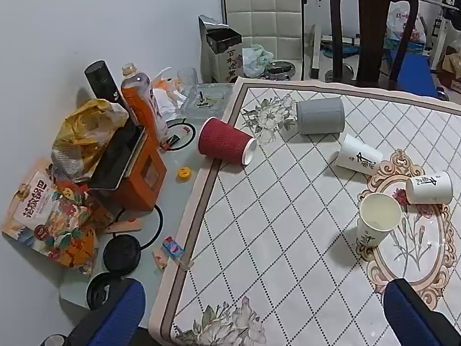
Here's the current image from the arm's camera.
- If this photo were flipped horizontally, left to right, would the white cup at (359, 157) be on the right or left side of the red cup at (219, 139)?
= left
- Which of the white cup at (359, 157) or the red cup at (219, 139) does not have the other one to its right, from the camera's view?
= the white cup
